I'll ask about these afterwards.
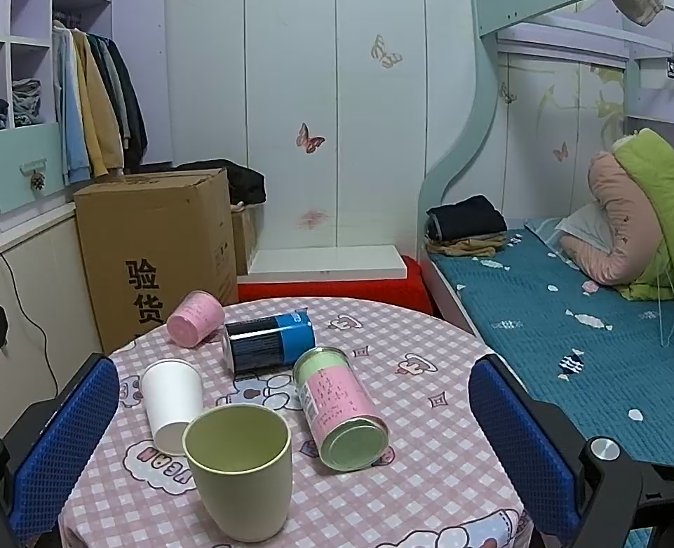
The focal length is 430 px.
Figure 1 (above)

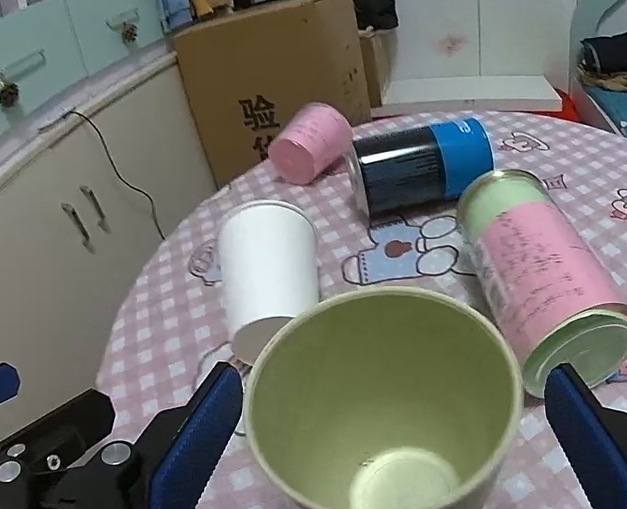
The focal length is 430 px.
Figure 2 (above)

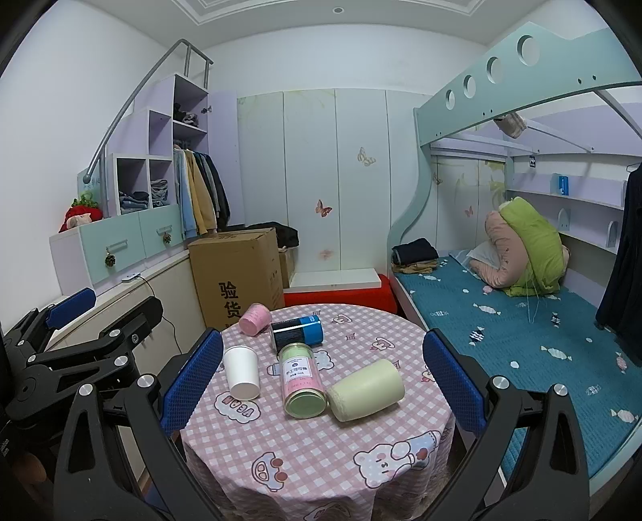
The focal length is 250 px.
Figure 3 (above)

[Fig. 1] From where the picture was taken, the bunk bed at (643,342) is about 103.5 centimetres away.
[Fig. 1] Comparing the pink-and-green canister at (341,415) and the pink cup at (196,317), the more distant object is the pink cup.
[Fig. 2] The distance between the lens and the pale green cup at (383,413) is 16.5 centimetres.
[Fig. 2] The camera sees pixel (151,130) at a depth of 103.7 centimetres.
